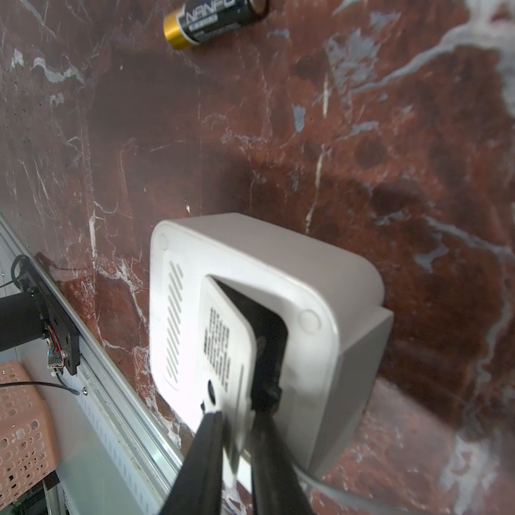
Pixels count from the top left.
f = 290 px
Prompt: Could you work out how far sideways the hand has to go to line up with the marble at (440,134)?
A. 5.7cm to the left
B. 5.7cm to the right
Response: B

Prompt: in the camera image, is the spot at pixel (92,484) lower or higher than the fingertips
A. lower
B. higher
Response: A

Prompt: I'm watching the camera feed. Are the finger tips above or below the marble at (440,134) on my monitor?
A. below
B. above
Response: A

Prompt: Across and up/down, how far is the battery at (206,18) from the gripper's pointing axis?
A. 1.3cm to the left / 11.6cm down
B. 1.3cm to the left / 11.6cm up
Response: B

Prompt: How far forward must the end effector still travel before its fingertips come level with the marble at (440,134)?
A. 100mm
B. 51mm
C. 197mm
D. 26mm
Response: D

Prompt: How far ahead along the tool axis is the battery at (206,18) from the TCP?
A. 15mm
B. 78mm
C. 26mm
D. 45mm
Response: B

